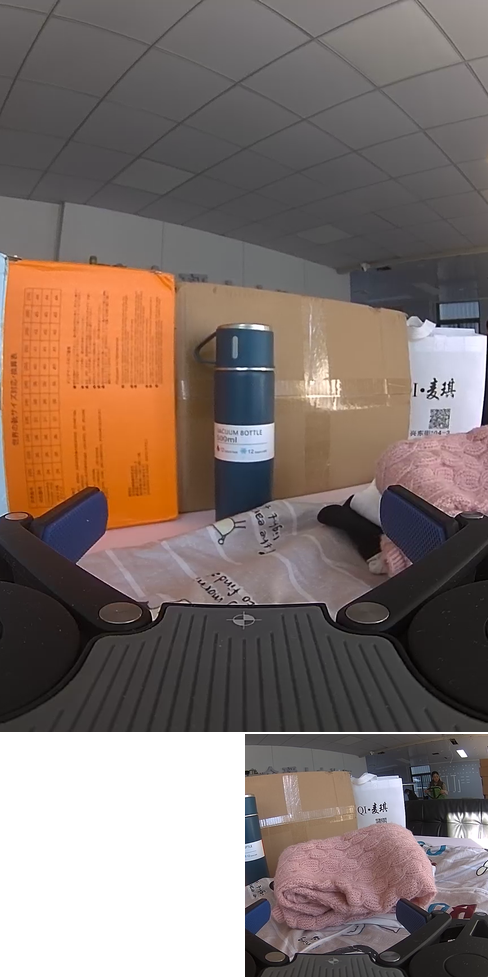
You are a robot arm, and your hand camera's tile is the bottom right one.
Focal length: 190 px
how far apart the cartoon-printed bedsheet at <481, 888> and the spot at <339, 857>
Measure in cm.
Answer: The distance from the cartoon-printed bedsheet at <481, 888> to the spot at <339, 857> is 23.3 cm.
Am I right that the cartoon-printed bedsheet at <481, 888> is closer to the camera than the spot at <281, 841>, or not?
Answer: Yes.
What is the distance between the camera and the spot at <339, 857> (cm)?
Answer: From where the picture was taken, the spot at <339, 857> is about 27.5 cm away.
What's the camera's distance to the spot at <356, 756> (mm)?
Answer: Measured from the camera, the spot at <356, 756> is 5726 mm away.
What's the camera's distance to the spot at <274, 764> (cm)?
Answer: The estimated depth of the spot at <274, 764> from the camera is 374.6 cm.
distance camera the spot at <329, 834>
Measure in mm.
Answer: Seen from the camera, the spot at <329, 834> lies at a depth of 577 mm.
